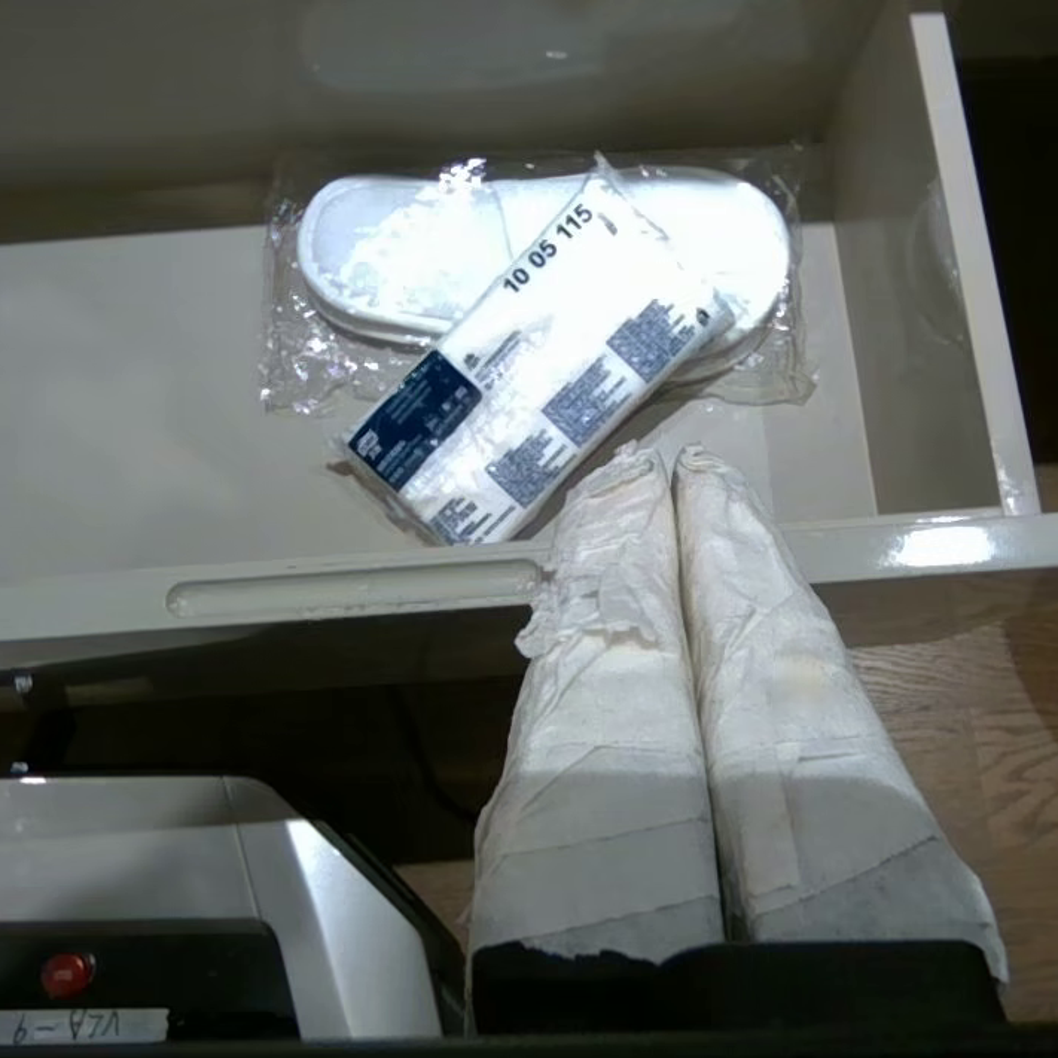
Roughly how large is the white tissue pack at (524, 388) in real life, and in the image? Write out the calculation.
Physical size ~ 19.6 cm
Endpoints: (403, 515), (666, 240)
Size in pixels = sqrt((666 - 403)**2 + (515 - 240)**2) = 381 px
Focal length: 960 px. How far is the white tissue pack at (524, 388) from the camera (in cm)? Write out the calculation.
Depth = focal length * physical size / size in pixels = 960 * 19.6 / 381 = 49.4 cm
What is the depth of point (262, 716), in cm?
89.6
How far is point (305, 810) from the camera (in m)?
0.64
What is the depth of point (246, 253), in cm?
57.2
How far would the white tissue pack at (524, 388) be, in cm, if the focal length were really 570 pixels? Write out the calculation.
Depth = focal length * physical size / size in pixels = 570 * 19.6 / 381 = 29.3 cm
